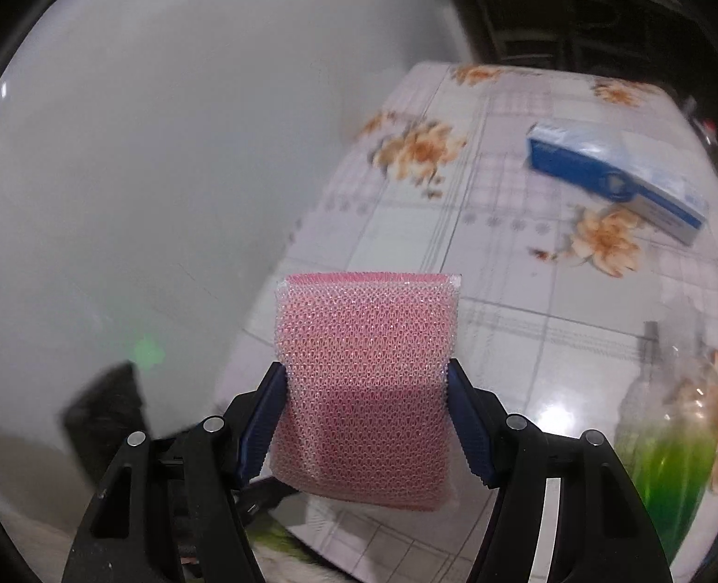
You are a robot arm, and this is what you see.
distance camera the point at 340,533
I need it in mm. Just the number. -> 150
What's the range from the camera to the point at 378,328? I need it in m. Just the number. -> 0.107
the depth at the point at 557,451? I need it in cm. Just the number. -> 5.7
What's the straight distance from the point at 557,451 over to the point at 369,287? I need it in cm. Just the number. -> 8.9
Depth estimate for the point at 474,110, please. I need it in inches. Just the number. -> 11.9
